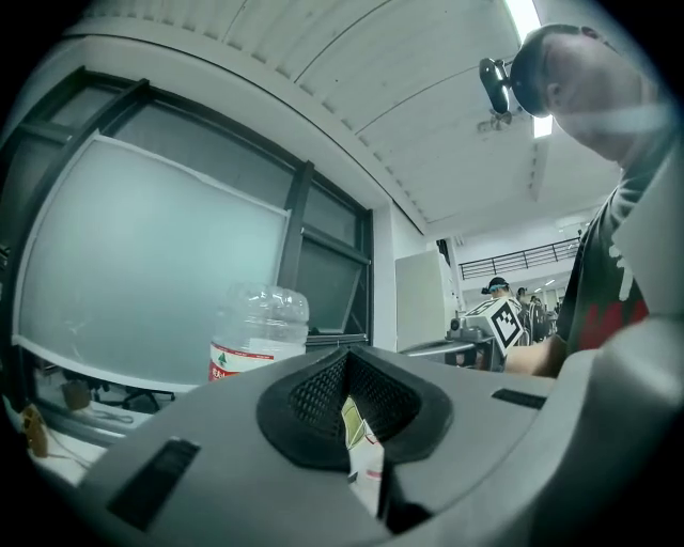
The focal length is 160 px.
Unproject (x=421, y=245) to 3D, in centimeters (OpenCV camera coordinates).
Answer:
(119.1, -37.5, 228.7)

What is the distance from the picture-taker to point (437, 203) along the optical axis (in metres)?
1.960

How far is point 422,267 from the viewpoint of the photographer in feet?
4.183

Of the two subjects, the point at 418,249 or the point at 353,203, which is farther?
the point at 418,249

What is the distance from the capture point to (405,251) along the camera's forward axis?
1.748 metres

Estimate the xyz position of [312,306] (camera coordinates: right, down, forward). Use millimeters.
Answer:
(-238, 284, 1233)

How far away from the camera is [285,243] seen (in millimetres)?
1036

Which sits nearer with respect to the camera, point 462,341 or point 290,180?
point 462,341

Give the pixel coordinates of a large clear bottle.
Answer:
[257,331]

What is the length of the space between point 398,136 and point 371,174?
0.451 metres

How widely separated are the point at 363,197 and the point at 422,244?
128.2 cm

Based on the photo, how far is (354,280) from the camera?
62.95 inches

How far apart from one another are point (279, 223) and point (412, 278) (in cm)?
114.5

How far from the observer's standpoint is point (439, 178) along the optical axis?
1.568m

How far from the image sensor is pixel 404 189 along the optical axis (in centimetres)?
182.7

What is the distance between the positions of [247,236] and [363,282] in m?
1.105

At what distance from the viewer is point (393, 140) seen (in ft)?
4.084

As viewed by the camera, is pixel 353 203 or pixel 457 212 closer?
pixel 353 203
